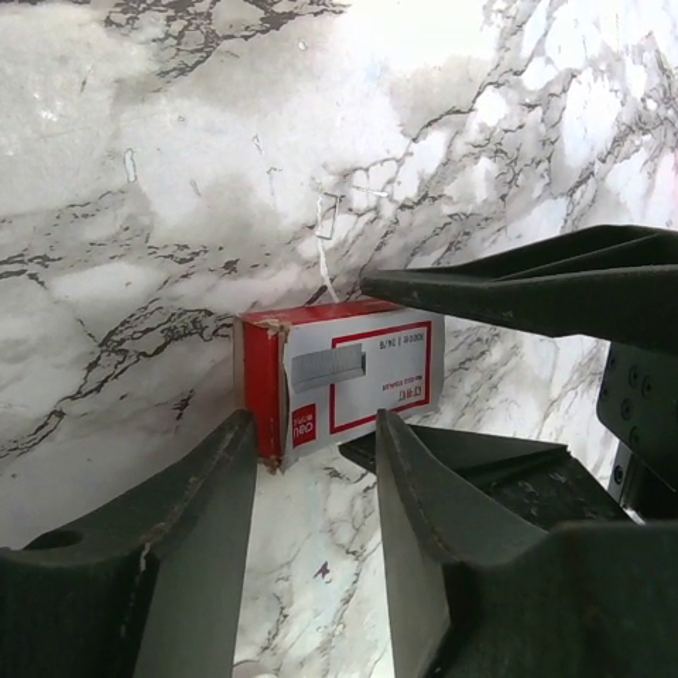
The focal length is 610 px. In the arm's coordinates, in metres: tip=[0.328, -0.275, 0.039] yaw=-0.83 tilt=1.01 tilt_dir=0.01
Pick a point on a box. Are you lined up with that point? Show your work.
Box: at (336, 360)
Where the gripper would land, going straight down: (290, 416)
Gap right in the image ≈ 0.016 m
Gap up in the image ≈ 0.011 m
Image right, in the arm's axes = (cos(yaw), sin(yaw)) = (cos(-0.83), sin(-0.83)) = (0.675, -0.738)
Image up, in the arm's axes = (-sin(yaw), cos(yaw)) = (0.738, 0.675)
Move = gap right · image right + gap up · image up = 0.016 · (0.675, -0.738) + 0.011 · (0.738, 0.675) = (0.019, -0.004) m
New position = tip + move = (0.328, -0.275) + (0.019, -0.004) = (0.347, -0.279) m
Distance to move = √(0.019² + (-0.004)²) = 0.019 m
Lined up (within 0.02 m)? 0.019 < 0.02, so yes
